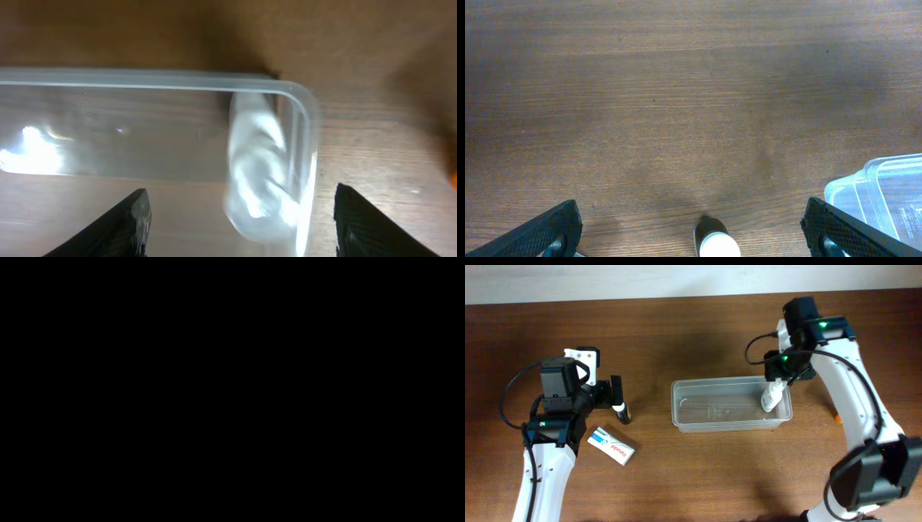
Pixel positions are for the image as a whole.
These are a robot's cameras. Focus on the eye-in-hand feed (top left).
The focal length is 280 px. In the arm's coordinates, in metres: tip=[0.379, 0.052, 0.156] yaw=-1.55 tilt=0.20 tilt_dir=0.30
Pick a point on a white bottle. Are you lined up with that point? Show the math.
White bottle: at (255, 163)
Where the gripper would land: (237, 144)
Gap right in the image ≈ 0.009 m
Gap up in the image ≈ -0.007 m
Image right, in the arm's axes = (cos(yaw), sin(yaw)) = (cos(-1.55), sin(-1.55)) = (0.021, -1.000)
Image up, in the arm's axes = (-sin(yaw), cos(yaw)) = (1.000, 0.021)
Move = gap right * image right + gap up * image up = 0.009 * (0.021, -1.000) + (-0.007) * (1.000, 0.021) = (-0.007, -0.009) m
New position = tip + move = (0.379, 0.052) + (-0.007, -0.009) = (0.372, 0.043) m
Distance to move = sqrt((-0.007)^2 + (-0.009)^2) = 0.011 m
Lined up (within 0.02 m)? 0.011 < 0.02, so yes
